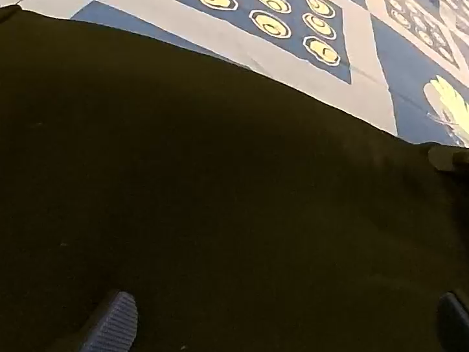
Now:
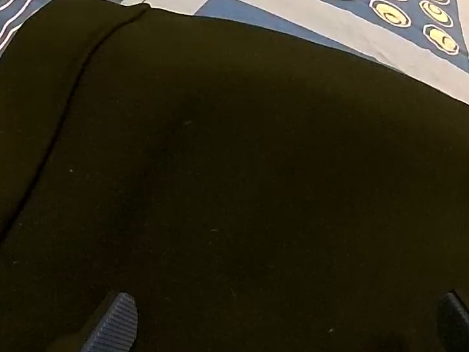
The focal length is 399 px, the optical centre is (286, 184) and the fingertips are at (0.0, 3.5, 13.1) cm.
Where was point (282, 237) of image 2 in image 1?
[136, 248]
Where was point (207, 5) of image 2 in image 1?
[82, 11]
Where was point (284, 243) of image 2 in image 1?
[138, 254]
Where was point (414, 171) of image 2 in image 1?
[281, 178]
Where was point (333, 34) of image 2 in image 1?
[206, 42]
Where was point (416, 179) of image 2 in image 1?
[283, 186]
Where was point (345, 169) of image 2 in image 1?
[205, 176]
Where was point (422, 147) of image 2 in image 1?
[289, 153]
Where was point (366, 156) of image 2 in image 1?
[228, 163]
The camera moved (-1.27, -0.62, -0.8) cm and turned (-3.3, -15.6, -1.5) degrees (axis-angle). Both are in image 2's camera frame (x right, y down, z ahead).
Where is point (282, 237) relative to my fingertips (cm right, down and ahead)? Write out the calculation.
Match in image 1: (136, 248)
Lens distortion: too large to triangulate
Estimated depth ≈ 14.1 cm
Right of the camera = (x - centre x) · depth / focal length = (282 - 286) · 14.1 / 399 = -0.1 cm
Down from the camera = (y - centre y) · depth / focal length = (237 - 184) · 14.1 / 399 = 1.9 cm
Offset = (right, down, depth) - fingertips = (-0.1, 1.9, 14.1) - (0.0, 3.5, 13.1) = (-0.1, -1.6, 1.0) cm
Is that point where the fingertips would close? maybe
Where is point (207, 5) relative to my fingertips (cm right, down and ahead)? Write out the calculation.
Match in image 1: (82, 11)
Lens distortion: too large to triangulate
Estimated depth ≈ 21.8 cm
Right of the camera ≈ -4.7 cm
Down from the camera ≈ -10.7 cm
Offset = (right, down, depth) - fingertips = (-4.7, -10.7, 21.8) - (0.0, 3.5, 13.1) = (-4.7, -14.2, 8.7) cm
Is that point where the fingertips would close? no
